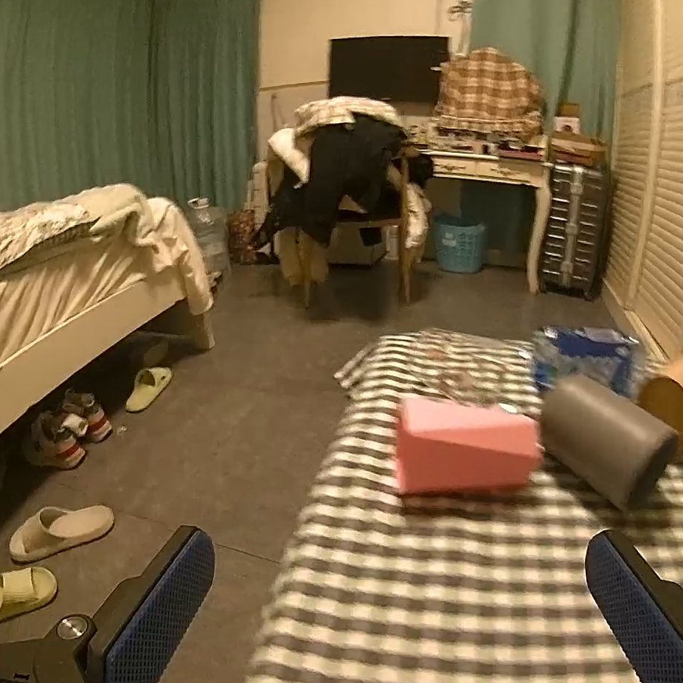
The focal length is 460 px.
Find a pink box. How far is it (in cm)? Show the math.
Location: (464, 447)
Edge pixels: (395, 445), (538, 440)
Apparent size = √((538 - 395)² + (445 - 440)²) = 143 px
True size ≈ 10.1 cm
Depth = focal length × true size / apparent size = 460 × 10.1 / 143 = 32.5 cm
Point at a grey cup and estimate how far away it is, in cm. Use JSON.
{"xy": [610, 440], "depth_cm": 28.9}
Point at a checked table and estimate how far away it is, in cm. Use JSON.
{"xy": [451, 633], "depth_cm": 22.8}
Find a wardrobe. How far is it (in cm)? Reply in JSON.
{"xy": [674, 155], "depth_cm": 132.3}
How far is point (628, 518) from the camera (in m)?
0.300
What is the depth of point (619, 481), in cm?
28.0
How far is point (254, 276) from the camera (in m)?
2.429
